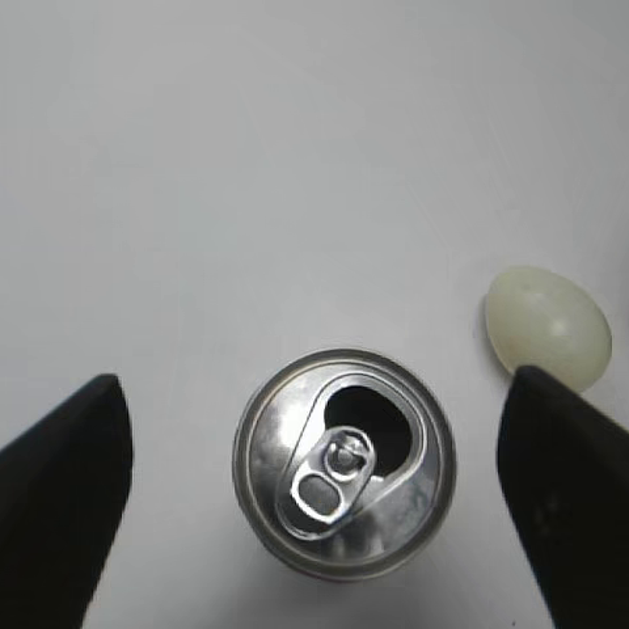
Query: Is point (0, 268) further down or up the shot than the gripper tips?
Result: up
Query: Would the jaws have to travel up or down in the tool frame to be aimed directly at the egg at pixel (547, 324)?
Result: down
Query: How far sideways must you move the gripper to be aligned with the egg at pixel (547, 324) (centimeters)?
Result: 8.4 centimeters to the right
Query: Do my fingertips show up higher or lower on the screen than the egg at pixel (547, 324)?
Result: lower
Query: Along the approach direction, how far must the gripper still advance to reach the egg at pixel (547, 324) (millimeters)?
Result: 103 millimeters
